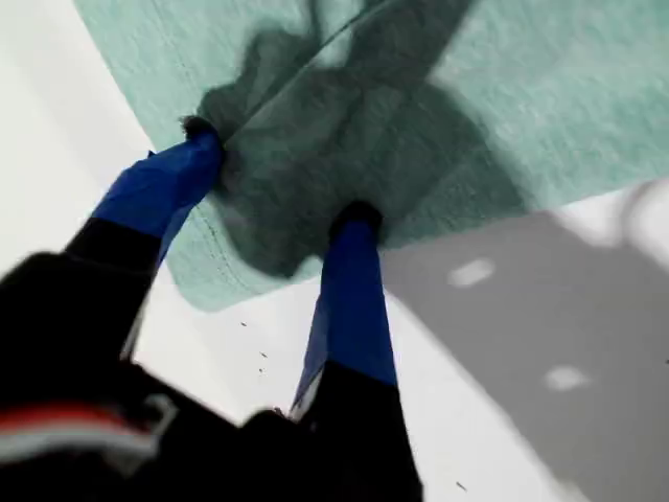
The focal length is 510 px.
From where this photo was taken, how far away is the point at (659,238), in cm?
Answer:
10.7 cm
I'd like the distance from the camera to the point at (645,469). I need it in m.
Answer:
0.139 m
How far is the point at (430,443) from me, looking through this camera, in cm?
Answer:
17.8 cm
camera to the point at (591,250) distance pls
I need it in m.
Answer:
0.114 m
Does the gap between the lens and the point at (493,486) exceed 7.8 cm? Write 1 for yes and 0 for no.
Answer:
1
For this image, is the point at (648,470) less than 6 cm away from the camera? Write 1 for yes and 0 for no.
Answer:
0
